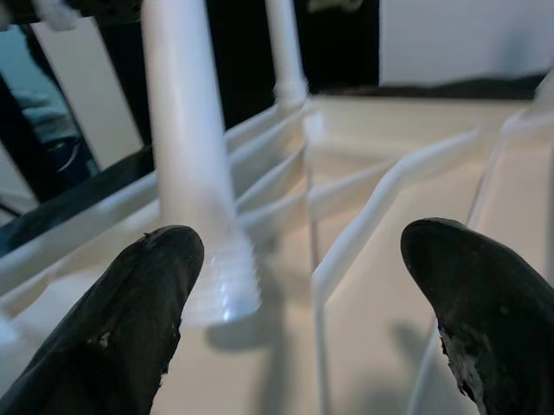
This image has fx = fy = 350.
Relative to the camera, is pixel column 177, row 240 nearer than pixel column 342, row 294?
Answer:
yes
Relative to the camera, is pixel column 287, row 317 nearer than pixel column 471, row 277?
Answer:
no
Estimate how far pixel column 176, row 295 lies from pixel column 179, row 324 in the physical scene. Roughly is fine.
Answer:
around 9 millimeters
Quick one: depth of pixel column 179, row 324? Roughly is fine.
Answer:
around 85 millimeters
